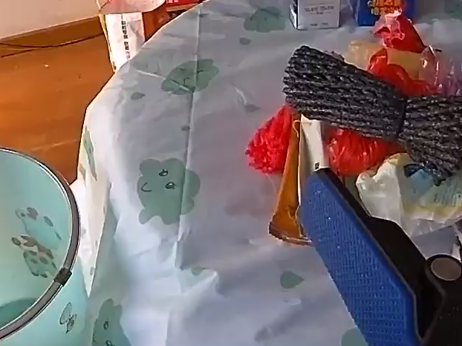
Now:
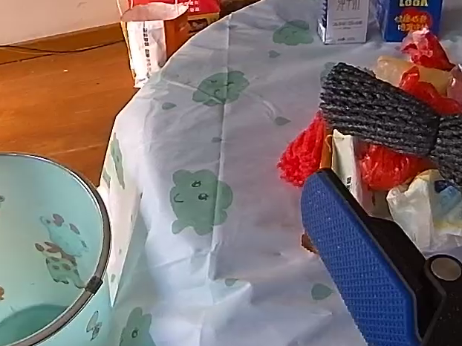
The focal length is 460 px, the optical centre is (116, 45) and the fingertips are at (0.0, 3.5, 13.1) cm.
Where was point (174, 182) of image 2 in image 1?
[142, 171]
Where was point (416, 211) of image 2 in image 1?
[386, 195]
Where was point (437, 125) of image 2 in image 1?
[404, 107]
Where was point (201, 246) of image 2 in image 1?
[168, 235]
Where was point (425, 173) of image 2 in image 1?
[394, 157]
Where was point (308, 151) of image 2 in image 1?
[276, 136]
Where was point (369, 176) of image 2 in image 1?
[337, 160]
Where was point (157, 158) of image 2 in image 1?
[125, 148]
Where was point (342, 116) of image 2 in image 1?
[305, 100]
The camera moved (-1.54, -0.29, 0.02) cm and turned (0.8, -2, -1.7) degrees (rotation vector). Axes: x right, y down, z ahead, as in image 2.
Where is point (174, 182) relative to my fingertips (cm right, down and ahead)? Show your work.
Same point in image 1: (142, 171)
Lens distortion: too large to triangulate
Depth by eye ~ 33.9 cm
Right of the camera ~ 4.4 cm
Down from the camera ~ 10.5 cm
From the fingertips = (right, down, depth) - fingertips = (4.4, 10.5, 33.9) - (0.0, 3.5, 13.1) = (4.4, 7.0, 20.8) cm
Would closing now pinch that exact spot? no
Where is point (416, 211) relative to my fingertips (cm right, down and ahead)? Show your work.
Same point in image 1: (386, 195)
Lens distortion: too large to triangulate
Depth by eye ~ 21.1 cm
Right of the camera ~ 17.3 cm
Down from the camera ~ 9.6 cm
From the fingertips = (right, down, depth) - fingertips = (17.3, 9.6, 21.1) - (0.0, 3.5, 13.1) = (17.3, 6.1, 8.0) cm
Would closing now pinch that exact spot? no
